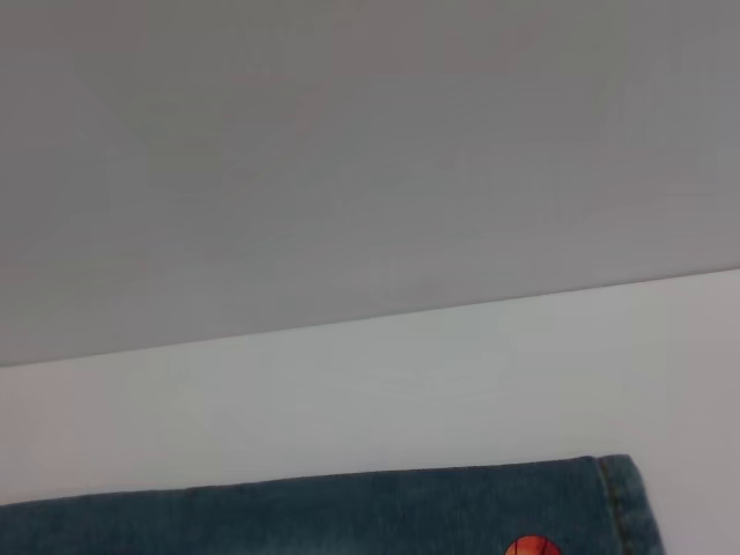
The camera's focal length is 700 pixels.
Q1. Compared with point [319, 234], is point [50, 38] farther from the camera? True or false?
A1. False.

